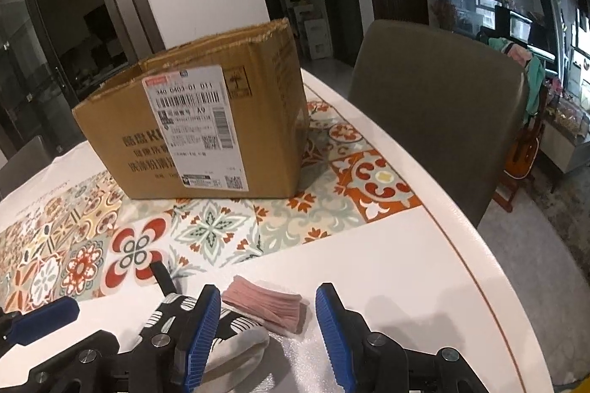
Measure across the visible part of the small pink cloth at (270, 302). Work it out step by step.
Actual size ~ 5.0 cm
Endpoints: (229, 285), (299, 315)
Size in pixels = sqrt((299 - 229)**2 + (315 - 285)**2) = 76 px
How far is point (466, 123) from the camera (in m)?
0.23
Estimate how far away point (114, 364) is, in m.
0.07
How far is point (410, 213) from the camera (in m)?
0.21
